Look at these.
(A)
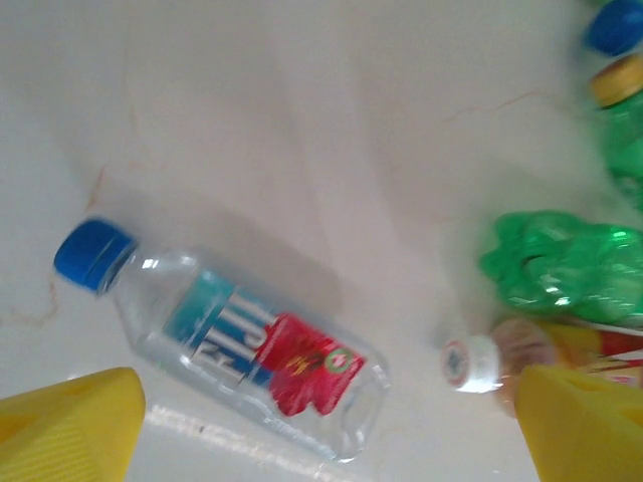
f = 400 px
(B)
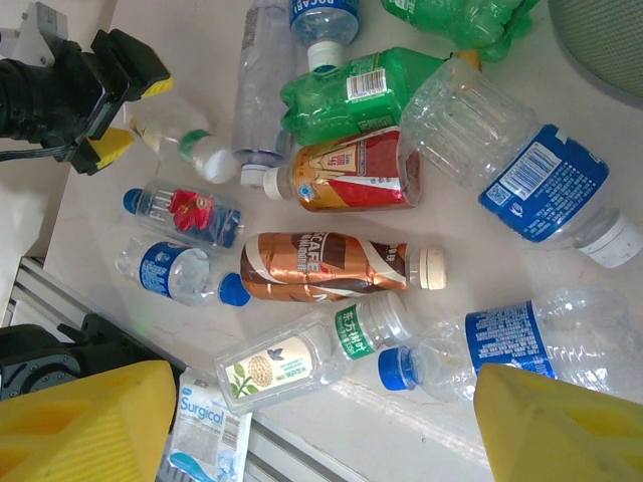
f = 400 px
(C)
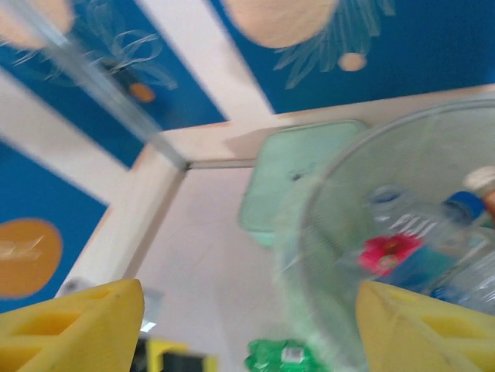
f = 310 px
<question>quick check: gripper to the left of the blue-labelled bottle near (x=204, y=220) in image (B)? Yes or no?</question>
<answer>no</answer>
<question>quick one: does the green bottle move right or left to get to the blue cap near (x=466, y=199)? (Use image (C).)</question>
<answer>right</answer>
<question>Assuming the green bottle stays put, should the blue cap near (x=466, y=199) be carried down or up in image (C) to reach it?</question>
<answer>down</answer>
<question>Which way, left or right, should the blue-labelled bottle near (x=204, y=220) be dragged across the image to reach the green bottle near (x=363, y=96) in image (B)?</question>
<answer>right</answer>
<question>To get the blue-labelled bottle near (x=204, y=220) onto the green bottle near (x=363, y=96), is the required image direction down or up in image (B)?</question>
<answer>up</answer>
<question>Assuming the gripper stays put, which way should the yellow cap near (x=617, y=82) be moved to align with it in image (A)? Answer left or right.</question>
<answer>left</answer>
